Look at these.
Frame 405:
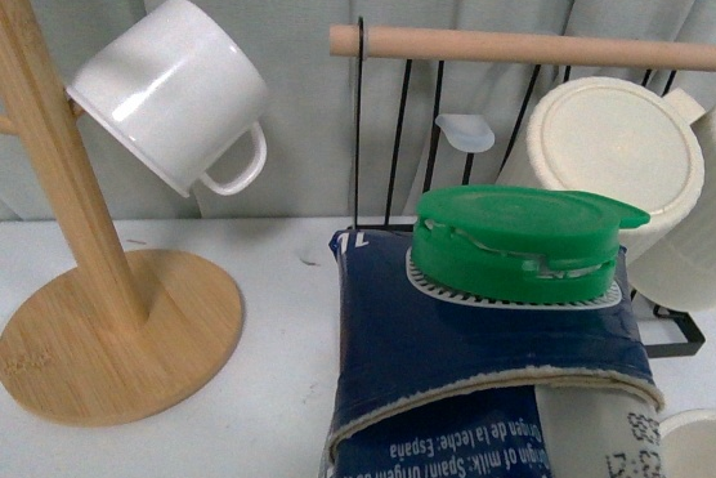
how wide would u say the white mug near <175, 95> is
3.5 in
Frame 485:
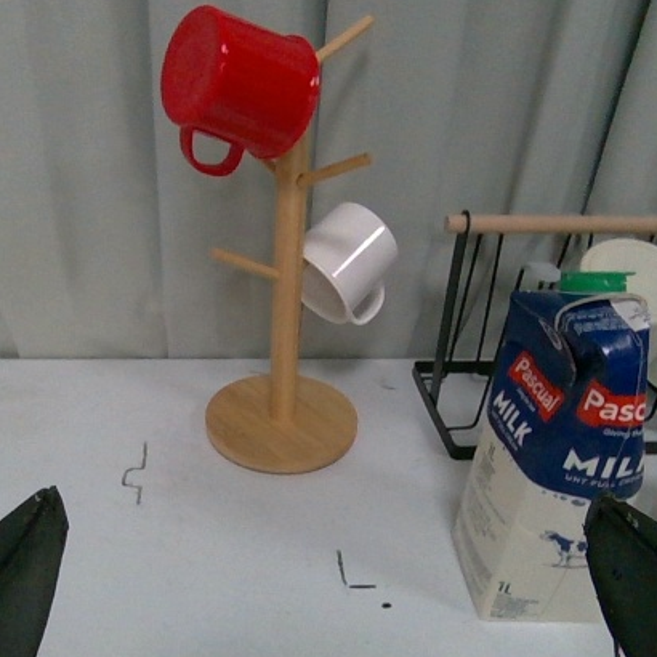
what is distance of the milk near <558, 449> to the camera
12.0 in
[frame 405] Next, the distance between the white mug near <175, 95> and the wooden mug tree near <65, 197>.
2.7 in
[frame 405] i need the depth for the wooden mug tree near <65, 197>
8.9 in
